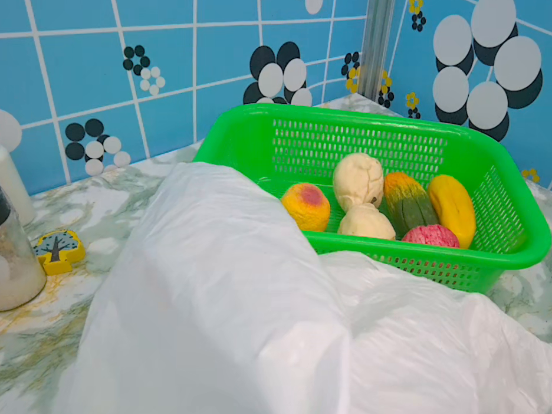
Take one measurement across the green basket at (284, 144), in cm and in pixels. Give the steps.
Actual size ≈ 38.4 cm
Opposite edges: (204, 142), (550, 231)
Apparent size = sqrt((550 - 204)^2 + (231 - 142)^2) = 357 px
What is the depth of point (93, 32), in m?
0.515
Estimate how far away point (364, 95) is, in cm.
89.1
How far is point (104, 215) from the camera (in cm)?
51.5
